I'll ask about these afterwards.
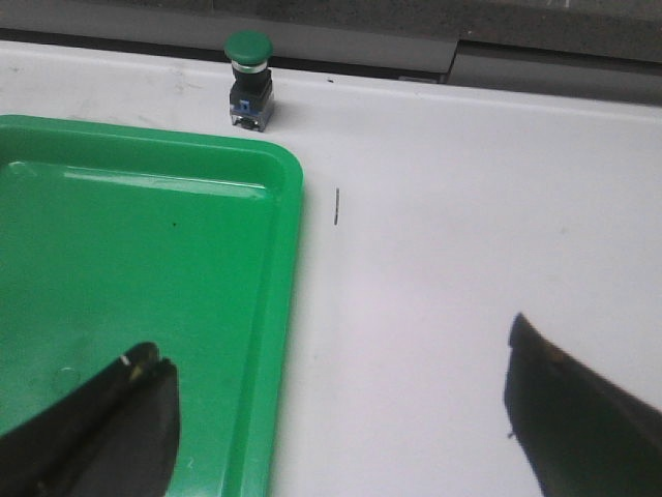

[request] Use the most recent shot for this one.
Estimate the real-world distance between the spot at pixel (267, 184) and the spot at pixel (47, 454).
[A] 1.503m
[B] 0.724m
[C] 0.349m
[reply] [C] 0.349m
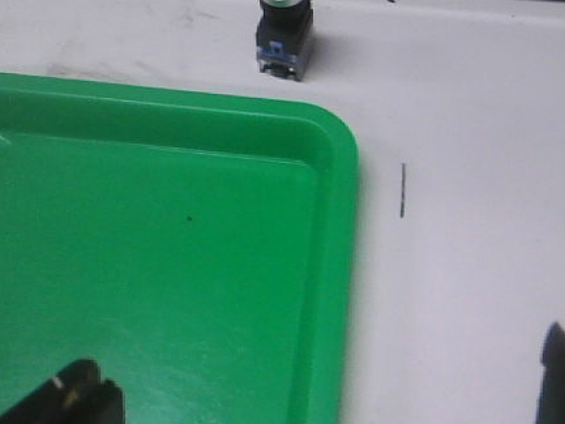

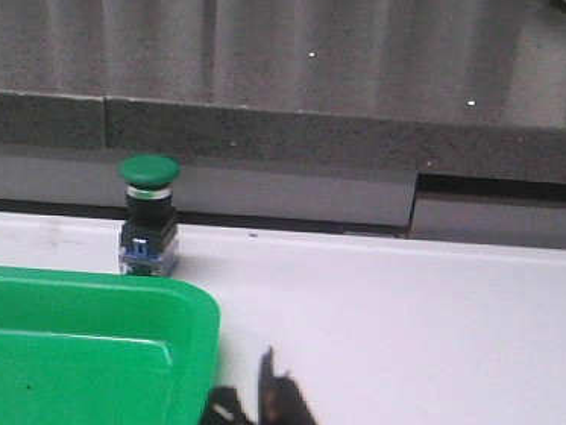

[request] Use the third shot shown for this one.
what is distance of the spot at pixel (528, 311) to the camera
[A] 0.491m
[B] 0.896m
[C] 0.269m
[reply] [A] 0.491m
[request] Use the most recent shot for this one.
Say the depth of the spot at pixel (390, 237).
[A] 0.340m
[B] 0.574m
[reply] [B] 0.574m
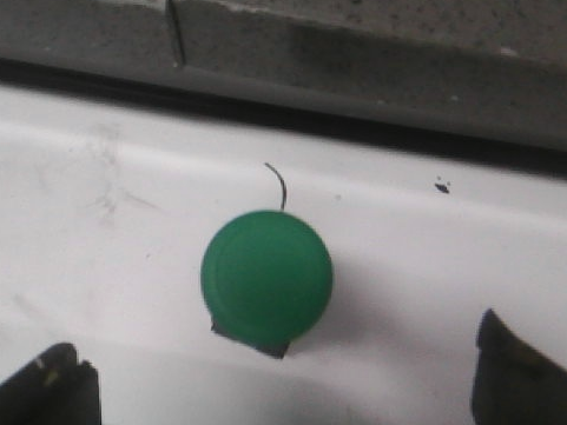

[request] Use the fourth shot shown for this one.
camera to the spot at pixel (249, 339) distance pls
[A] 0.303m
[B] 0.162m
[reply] [B] 0.162m
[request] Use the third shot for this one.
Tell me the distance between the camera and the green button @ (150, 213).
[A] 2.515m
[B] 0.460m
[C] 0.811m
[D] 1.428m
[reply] [B] 0.460m
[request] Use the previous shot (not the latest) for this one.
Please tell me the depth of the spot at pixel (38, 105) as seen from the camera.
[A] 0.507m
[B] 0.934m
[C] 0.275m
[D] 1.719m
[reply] [A] 0.507m
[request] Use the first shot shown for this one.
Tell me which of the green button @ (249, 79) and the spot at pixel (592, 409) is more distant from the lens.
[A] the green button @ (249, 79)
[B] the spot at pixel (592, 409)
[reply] [A] the green button @ (249, 79)
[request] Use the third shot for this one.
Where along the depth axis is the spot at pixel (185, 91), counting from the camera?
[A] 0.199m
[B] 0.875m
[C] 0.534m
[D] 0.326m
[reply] [C] 0.534m
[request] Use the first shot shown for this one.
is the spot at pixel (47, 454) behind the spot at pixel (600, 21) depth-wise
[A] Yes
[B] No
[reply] [B] No
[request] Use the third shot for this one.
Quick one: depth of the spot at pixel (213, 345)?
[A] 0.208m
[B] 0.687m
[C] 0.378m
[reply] [C] 0.378m
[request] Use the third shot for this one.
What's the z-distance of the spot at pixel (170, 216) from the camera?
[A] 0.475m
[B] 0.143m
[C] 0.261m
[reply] [A] 0.475m
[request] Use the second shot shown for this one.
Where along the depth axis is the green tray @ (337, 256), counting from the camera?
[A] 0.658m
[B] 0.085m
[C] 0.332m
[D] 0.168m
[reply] [C] 0.332m
